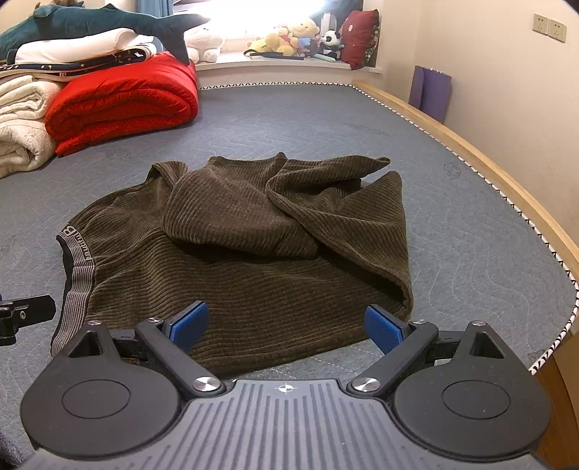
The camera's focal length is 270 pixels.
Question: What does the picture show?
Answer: A gripper faces a crumpled dark brown cloth on a large grey padded surface, with folded bedding on the left and plush toys by a window at the back.

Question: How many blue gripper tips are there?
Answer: There are two blue gripper tips.

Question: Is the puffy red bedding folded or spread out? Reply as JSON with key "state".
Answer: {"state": "folded"}

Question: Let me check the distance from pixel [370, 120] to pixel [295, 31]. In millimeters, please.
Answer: 899

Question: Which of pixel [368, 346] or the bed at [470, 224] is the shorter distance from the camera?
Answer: pixel [368, 346]

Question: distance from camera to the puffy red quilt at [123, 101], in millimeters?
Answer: 646

